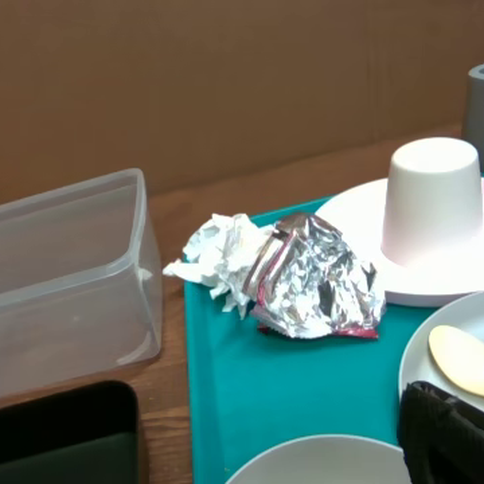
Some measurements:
The white cup at (432, 213) and the yellow spoon at (471, 363) differ in depth, and the closer of them is the yellow spoon.
The longest measurement of the white cup at (432, 213) is around 9.5cm.
